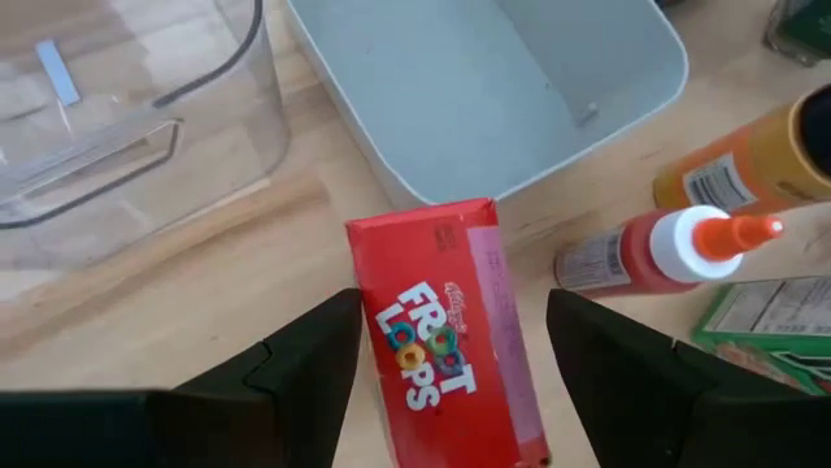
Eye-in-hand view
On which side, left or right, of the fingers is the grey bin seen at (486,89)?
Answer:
Right for the grey bin seen at (486,89).
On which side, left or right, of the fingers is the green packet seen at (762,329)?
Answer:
Right for the green packet seen at (762,329).
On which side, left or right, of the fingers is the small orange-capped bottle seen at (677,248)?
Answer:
Right for the small orange-capped bottle seen at (677,248).
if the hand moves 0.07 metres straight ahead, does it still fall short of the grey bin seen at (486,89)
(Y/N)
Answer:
Y
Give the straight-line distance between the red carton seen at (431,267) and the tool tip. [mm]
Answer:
My estimate: 18 millimetres.
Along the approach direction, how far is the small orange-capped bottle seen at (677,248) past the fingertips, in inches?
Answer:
The small orange-capped bottle seen at (677,248): 1.7 inches.
